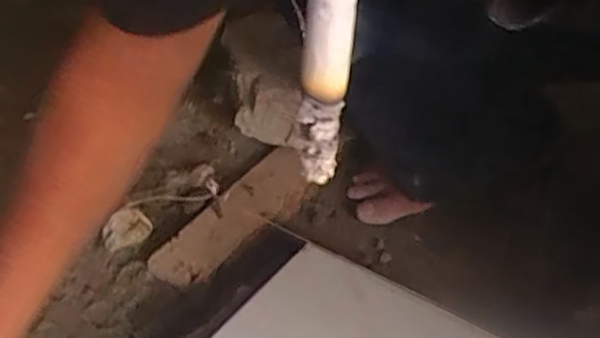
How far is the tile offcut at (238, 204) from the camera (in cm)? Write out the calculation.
Edges: (154, 276), (298, 156)
Actual size: about 18.6 cm
Size in the image = sqrt((298 - 154)^2 + (276 - 156)^2) = 187 px
Focal length: about 610 px
Distance = focal length * actual size / size in the image = 610 * 18.6 / 187 = 60.7 cm
